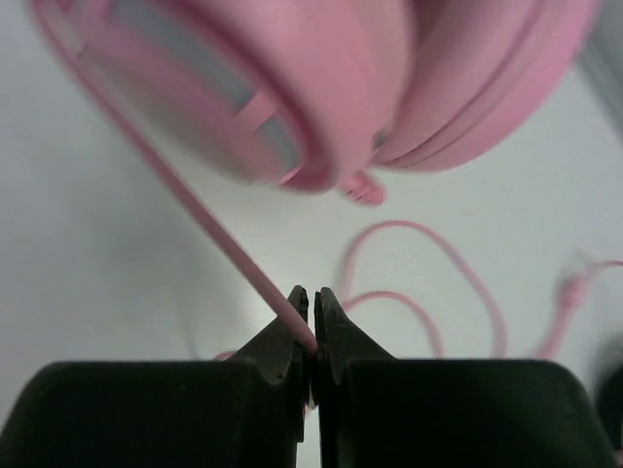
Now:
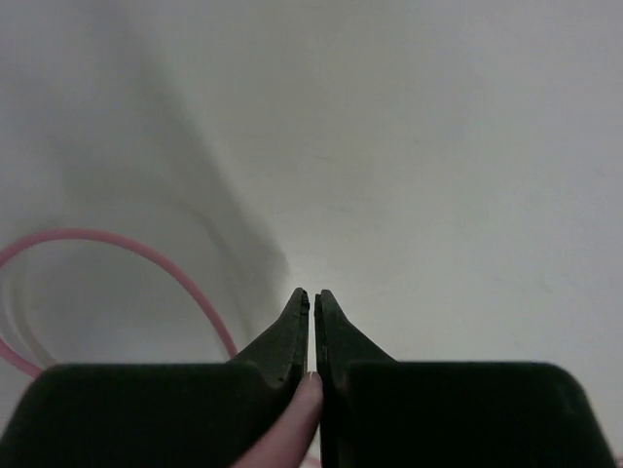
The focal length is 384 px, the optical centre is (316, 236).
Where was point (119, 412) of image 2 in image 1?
on the gripper
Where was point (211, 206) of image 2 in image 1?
out of view
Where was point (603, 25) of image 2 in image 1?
out of view
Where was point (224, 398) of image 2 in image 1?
on the gripper
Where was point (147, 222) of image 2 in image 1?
out of view
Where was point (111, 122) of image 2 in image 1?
out of view
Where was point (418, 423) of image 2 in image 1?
on the gripper
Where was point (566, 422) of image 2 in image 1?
on the gripper
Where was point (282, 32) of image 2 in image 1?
out of view
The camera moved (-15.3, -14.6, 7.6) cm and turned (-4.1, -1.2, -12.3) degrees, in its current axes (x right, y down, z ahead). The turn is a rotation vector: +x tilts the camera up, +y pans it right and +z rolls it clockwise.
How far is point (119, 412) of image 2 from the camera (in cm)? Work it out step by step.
Same point in image 1: it moves with the camera, so can't triangulate
Depth by eye ≈ 3.1 cm
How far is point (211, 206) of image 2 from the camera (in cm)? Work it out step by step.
Same point in image 1: out of view, so can't triangulate
Depth by eye ≈ 18.1 cm
